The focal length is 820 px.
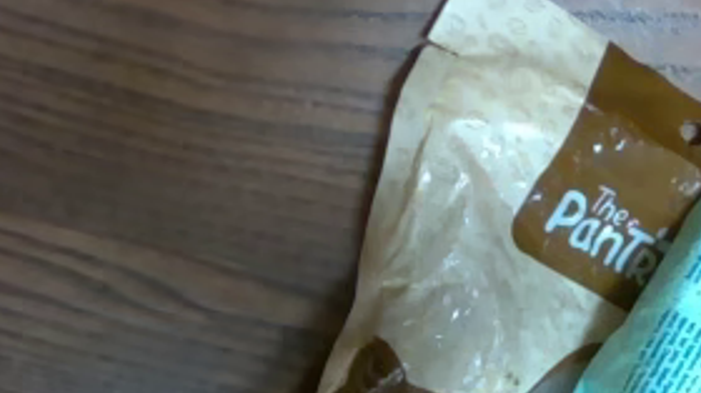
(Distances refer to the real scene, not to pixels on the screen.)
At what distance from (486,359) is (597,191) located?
0.176 feet

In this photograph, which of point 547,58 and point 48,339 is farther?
point 48,339

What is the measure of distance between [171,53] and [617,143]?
0.118 m

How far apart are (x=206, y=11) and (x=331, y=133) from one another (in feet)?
0.143

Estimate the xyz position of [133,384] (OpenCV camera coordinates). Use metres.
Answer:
(-0.060, 0.054, 0.243)

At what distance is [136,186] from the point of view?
0.763 feet

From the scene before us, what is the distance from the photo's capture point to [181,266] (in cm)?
23.6

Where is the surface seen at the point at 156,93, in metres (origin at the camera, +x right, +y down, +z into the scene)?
(-0.049, -0.026, 0.228)

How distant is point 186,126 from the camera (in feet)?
0.752

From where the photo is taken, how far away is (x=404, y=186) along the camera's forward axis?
212 millimetres

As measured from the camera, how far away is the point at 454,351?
206 millimetres

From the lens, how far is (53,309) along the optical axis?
0.786ft

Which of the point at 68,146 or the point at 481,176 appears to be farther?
the point at 68,146

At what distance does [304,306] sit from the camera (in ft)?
0.778

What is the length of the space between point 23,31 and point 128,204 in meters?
0.049

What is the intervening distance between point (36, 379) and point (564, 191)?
15.6cm

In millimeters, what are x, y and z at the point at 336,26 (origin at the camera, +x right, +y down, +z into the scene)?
(-2, -44, 223)

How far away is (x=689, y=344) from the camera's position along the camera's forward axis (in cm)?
19.5

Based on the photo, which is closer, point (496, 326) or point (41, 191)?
point (496, 326)

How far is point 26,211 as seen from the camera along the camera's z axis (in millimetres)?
235

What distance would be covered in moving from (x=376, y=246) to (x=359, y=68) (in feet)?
0.157
